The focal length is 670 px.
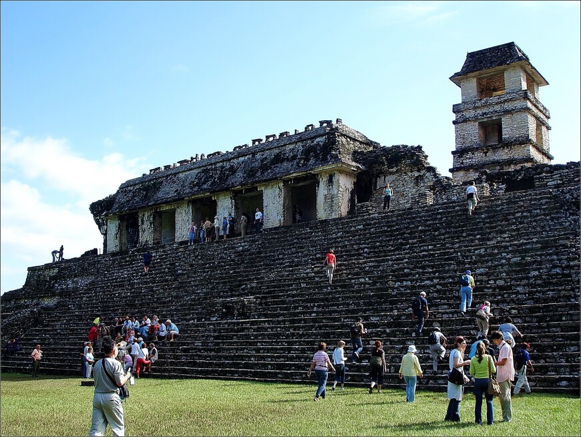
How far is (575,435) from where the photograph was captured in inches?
315

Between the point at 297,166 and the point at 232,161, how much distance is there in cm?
435

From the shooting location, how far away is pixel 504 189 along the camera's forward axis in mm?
22859

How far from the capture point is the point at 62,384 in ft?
52.7

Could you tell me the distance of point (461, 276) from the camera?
50.3 feet

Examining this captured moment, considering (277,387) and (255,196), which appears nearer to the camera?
(277,387)

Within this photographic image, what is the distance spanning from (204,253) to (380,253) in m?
7.71

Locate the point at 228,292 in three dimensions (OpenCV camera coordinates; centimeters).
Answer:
(-189, 224, 2019)

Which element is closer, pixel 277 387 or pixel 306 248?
pixel 277 387

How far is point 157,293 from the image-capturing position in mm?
22062

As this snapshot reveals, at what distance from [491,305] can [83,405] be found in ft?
28.2

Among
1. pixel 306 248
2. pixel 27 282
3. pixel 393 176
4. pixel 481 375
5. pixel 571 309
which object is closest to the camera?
pixel 481 375

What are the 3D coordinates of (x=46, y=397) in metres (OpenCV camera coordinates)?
(-4.93, 3.61, 13.44)

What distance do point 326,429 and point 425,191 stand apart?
56.7 ft

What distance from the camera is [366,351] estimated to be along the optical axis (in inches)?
572

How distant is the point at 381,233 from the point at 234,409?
33.1 ft

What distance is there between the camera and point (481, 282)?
1538 centimetres

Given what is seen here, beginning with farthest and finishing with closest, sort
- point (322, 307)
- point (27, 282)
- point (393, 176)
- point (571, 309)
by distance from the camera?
point (27, 282), point (393, 176), point (322, 307), point (571, 309)

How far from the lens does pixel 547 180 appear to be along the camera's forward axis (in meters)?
20.9

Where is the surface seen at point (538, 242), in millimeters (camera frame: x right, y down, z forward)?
(5954, 585, 15977)

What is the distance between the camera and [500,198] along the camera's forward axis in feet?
62.6

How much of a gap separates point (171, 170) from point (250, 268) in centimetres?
1285
